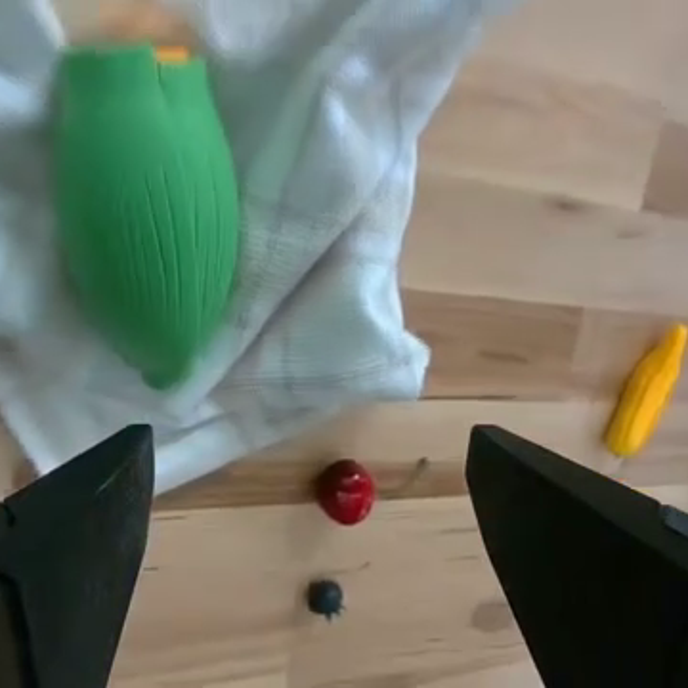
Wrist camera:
> Can you estimate how wide the green toy actually is? [centimeters]
4.6
> longest dimension the green toy
[centimeters]
8.7
